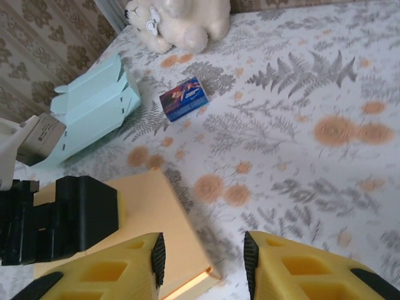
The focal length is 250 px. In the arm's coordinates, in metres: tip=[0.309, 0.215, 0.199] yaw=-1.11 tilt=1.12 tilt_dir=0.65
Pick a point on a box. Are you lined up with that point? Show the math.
Box: at (156, 219)
Where the gripper would land if lowered vertically: (276, 294)
Gap right in the image ≈ -0.105 m
Gap up in the image ≈ 0.071 m
Image right, in the arm's axes = (cos(yaw), sin(yaw)) = (cos(-1.11), sin(-1.11)) = (0.445, -0.896)
Image up, in the arm's axes = (-sin(yaw), cos(yaw)) = (0.896, 0.445)
Move = gap right × image right + gap up × image up = -0.105 × (0.445, -0.896) + 0.071 × (0.896, 0.445) = (0.017, 0.126) m
Goal = tip + move = (0.309, 0.215) + (0.017, 0.126) = (0.326, 0.341) m
Length of the move = √(0.017² + 0.126²) = 0.127 m
Lined up (within 0.02 m)? 0.127 ≥ 0.02, so no
